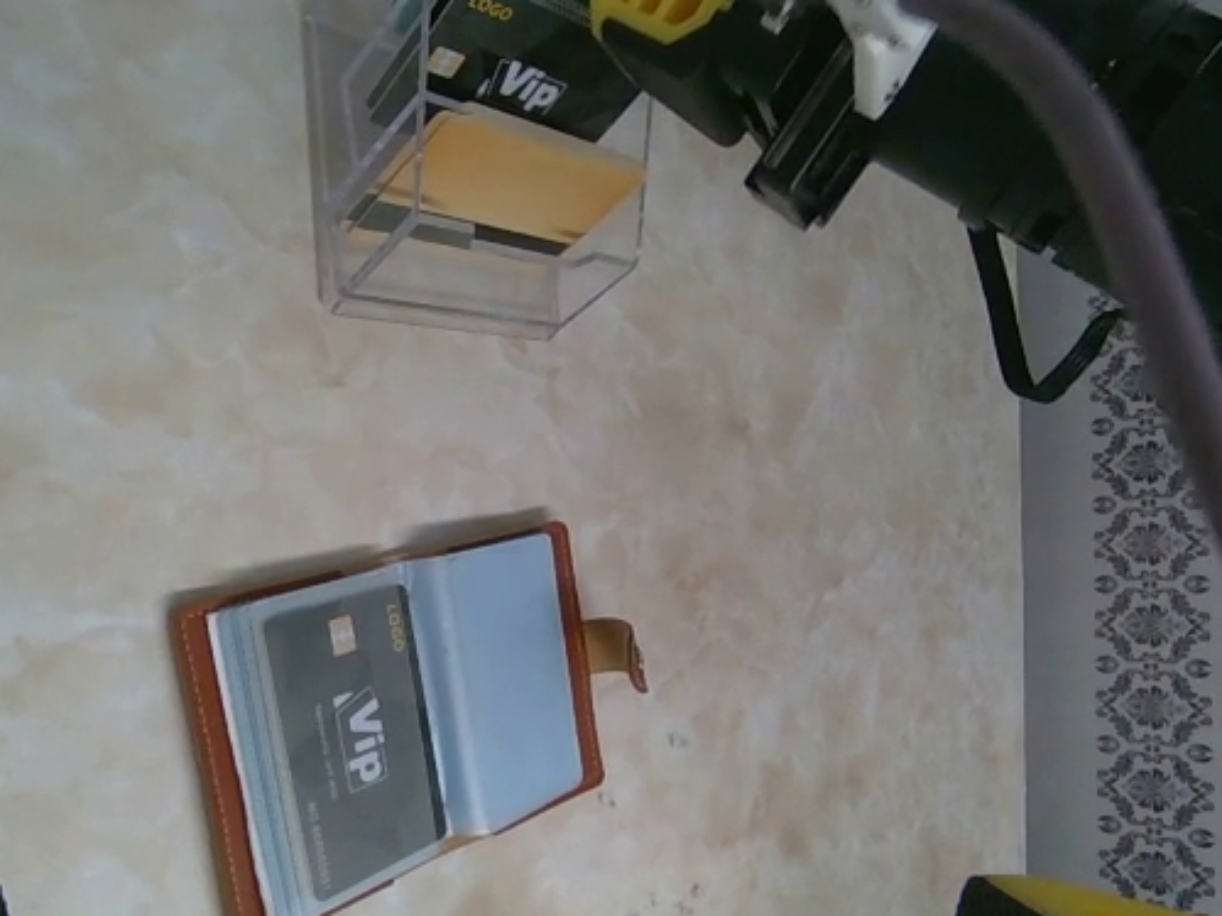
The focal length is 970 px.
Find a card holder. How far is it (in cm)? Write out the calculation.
Pixel: (495, 628)
Endpoints: (387, 565), (446, 851)
Size in pixels = sqrt((446 - 387)^2 + (851 - 565)^2) = 292 px
Real size ≈ 9.7 cm
Distance from the camera = focal length * real size / size in pixels = 970 * 9.7 / 292 = 32.2 cm
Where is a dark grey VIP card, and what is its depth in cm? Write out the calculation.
Pixel: (344, 655)
Endpoints: (333, 604), (380, 869)
Size in pixels = sqrt((380 - 333)^2 + (869 - 604)^2) = 269 px
Real size ≈ 8.4 cm
Distance from the camera = focal length * real size / size in pixels = 970 * 8.4 / 269 = 30.3 cm
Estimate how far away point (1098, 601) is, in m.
0.711
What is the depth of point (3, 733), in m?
0.239
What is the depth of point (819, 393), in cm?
51.6
